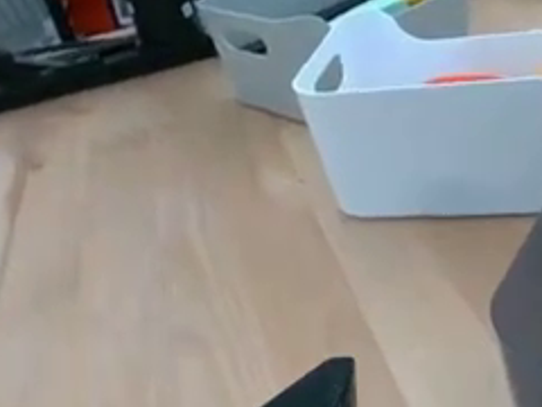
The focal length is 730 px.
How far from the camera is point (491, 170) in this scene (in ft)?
1.221

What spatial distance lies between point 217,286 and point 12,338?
0.360 feet

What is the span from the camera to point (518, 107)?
346 mm

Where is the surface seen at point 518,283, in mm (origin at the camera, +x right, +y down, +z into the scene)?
(77, 25, 218)

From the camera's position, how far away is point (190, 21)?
73.6 cm

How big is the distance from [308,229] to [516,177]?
0.123 metres

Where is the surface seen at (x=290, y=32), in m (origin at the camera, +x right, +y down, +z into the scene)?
(0.016, -0.115, 0.510)

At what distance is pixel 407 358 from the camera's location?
0.313m

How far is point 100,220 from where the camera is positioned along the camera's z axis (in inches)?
19.79

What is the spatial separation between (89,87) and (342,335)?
48.4 centimetres

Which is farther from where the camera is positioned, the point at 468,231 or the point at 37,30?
the point at 37,30

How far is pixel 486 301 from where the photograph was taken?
0.330m

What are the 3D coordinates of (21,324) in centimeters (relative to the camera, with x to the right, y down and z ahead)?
(-13.1, 6.6, 41.8)

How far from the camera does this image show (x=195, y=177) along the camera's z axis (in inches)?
20.57

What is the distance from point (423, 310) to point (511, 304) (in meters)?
0.125

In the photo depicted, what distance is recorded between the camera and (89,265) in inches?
17.85

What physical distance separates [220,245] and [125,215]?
0.090 meters

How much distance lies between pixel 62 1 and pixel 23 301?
2533 millimetres

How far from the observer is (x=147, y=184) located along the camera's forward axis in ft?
1.749
